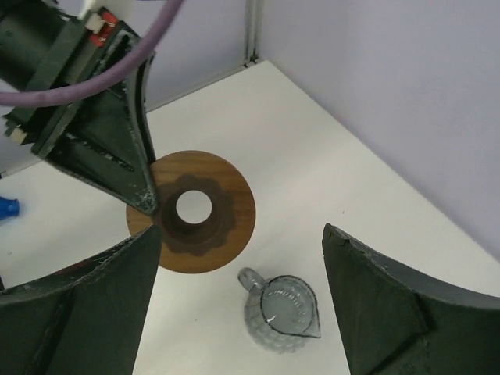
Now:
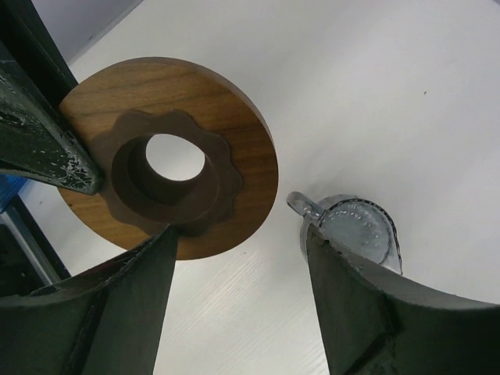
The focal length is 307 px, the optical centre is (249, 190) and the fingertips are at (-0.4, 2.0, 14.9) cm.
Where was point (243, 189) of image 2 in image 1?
[234, 228]
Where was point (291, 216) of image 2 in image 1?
[239, 293]
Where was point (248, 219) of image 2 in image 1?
[231, 249]
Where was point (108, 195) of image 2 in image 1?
[157, 219]
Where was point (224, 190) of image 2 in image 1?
[224, 226]
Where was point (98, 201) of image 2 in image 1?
[147, 222]
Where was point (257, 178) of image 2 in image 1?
[243, 222]
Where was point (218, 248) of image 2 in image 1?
[207, 267]
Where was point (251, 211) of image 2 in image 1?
[234, 244]
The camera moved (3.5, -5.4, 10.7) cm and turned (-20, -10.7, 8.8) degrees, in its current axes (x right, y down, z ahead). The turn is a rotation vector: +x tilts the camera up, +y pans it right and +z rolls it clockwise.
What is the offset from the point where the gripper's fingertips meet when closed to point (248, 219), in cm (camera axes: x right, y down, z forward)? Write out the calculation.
Match in image 1: (231, 249)
Lens distortion: small
With the camera's turn undone = (231, 249) rotated by (20, 10.7, -8.8) degrees = (290, 138)
Shift in y = 138 - 219 = -81 px
Pixels from centre = 138 - 190 = -52 px
Depth = (focal length * move down - pixels from centre * move ahead) / shift = (307 * (-5.4) - (-52) * 10.7) / (-81) = (-1657.8 - (-556.4)) / (-81) = -1101.4 / (-81) = 13.6 cm
Right of the camera = (x - centre x) * depth / focal length = (248 - 249) * 13.6 / 307 = 0.0 cm
Down from the camera = (y - centre y) * depth / focal length = (219 - 190) * 13.6 / 307 = 1.3 cm
Offset = (right, down, depth) - fingertips = (0.0, 1.3, 13.6) - (-0.4, 2.0, 14.9) = (0.4, -0.7, -1.3) cm
Would the fingertips close on that exact spot? maybe
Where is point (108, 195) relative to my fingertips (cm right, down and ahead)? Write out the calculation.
Match in image 1: (157, 219)
Lens distortion: small
With the camera's turn undone = (157, 219) rotated by (20, 10.7, -8.8) degrees = (213, 120)
Shift in x = 213 - 108 = 105 px
Pixels from centre = 213 - 249 = -36 px
Depth = (focal length * move right - pixels from centre * move ahead) / shift = (307 * 3.5 - (-36) * 10.7) / 105 = (1074.5 - (-385.2)) / 105 = 1459.7 / 105 = 13.9 cm
Right of the camera = (x - centre x) * depth / focal length = (108 - 249) * 13.9 / 307 = -6.4 cm
Down from the camera = (y - centre y) * depth / focal length = (195 - 190) * 13.9 / 307 = 0.2 cm
Offset = (right, down, depth) - fingertips = (-6.4, 0.2, 13.9) - (-0.4, 2.0, 14.9) = (-6.0, -1.8, -1.0) cm
Would the fingertips close on that exact spot? no
